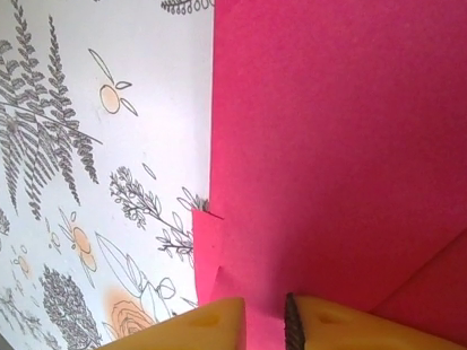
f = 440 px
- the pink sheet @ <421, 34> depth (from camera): 6 cm
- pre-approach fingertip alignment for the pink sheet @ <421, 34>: 2 cm right and 6 cm up
